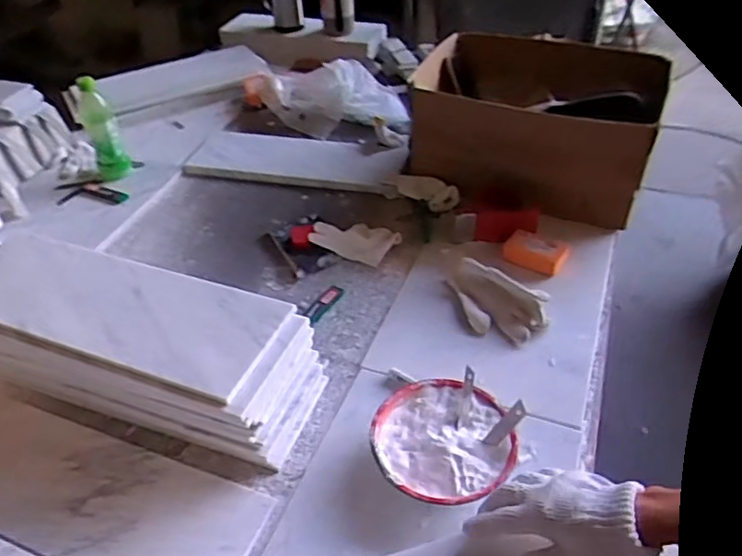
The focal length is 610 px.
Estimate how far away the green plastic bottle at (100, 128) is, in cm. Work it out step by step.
Opposite edges: (84, 75), (118, 179)
Actual span ≈ 22.4 cm
Span in the image = √((118 − 84)² + (179 − 75)²) = 109 px
Distance = focal length × actual span / span in the image = 610 × 22.4 / 109 = 125.4 cm
